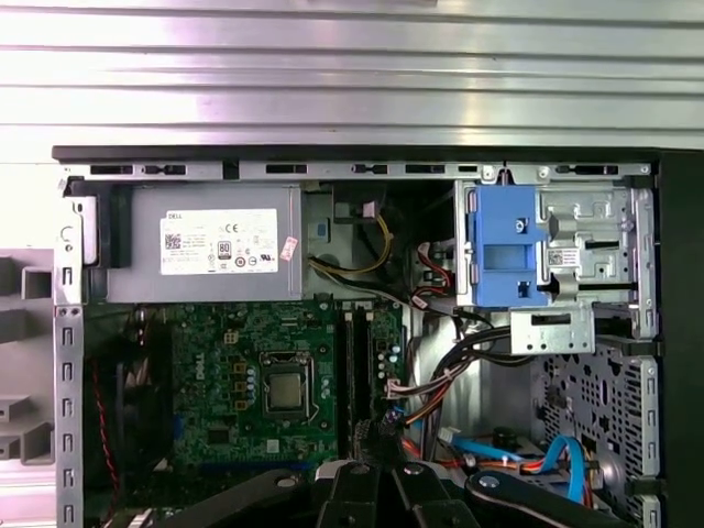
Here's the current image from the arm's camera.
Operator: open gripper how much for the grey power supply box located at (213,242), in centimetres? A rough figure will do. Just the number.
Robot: 8
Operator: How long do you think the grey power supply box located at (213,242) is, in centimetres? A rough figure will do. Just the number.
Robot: 11
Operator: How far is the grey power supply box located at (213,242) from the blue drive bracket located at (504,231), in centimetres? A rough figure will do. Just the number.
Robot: 19
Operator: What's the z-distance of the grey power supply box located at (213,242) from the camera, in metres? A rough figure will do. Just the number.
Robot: 0.29
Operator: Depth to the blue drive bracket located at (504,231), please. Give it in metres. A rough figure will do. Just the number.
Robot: 0.29
